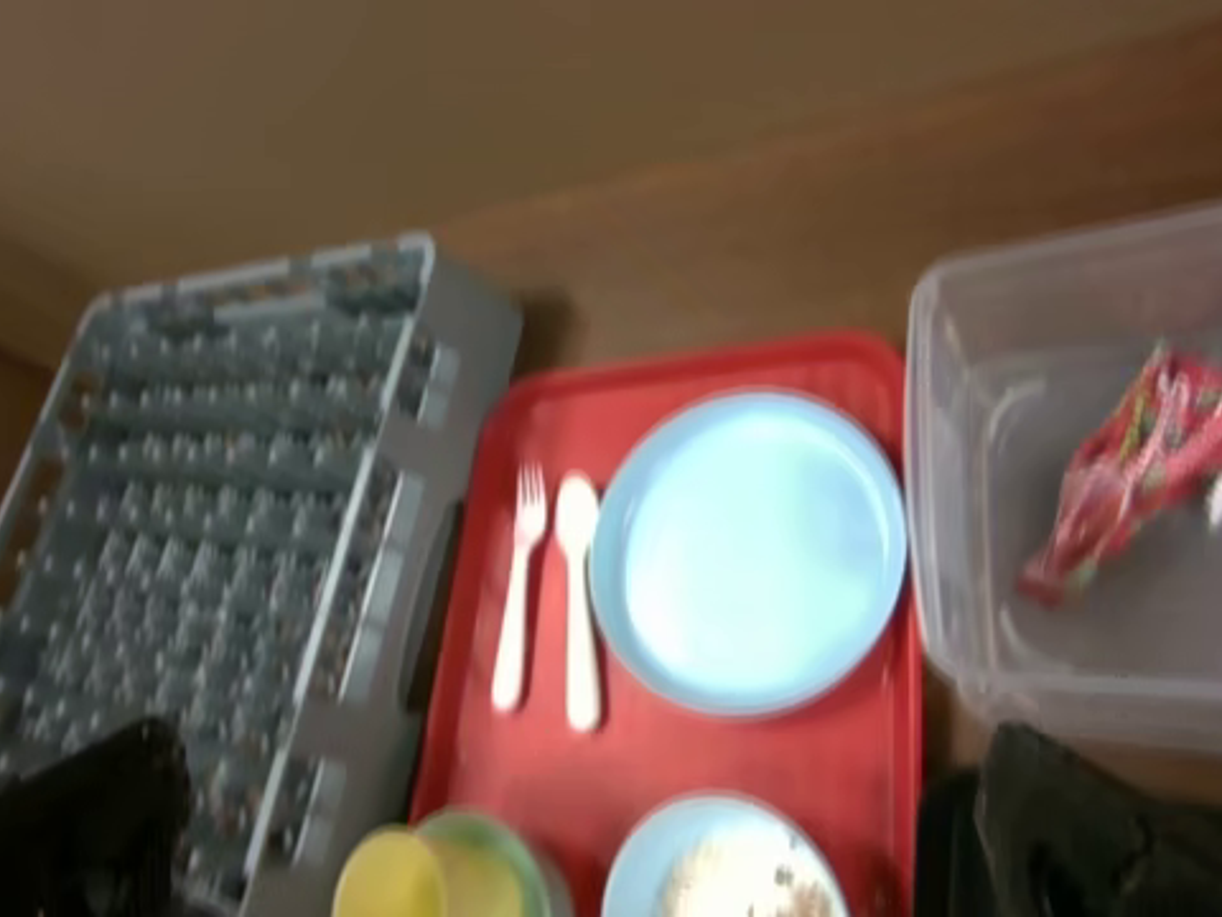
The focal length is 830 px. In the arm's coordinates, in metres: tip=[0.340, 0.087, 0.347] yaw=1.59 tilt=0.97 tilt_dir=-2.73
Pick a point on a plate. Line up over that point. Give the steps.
Plate: at (752, 531)
Going straight down, the gripper lands at: (948, 822)
Error right in the image ≈ -0.083 m
Error up in the image ≈ 0.155 m
Image right, in the arm's axes = (cos(yaw), sin(yaw)) = (cos(1.59), sin(1.59)) = (-0.019, 1.000)
Image up, in the arm's axes = (-sin(yaw), cos(yaw)) = (-1.000, -0.019)
Move = error right · image right + error up · image up = -0.083 · (-0.019, 1.000) + 0.155 · (-1.000, -0.019) = (-0.153, -0.086) m
New position = tip + move = (0.340, 0.087) + (-0.153, -0.086) = (0.187, 0.001) m
Length of the move = √((-0.153)² + (-0.086)²) = 0.176 m
Lined up before the move (within 0.02 m)? 0.176 ≥ 0.02, so no
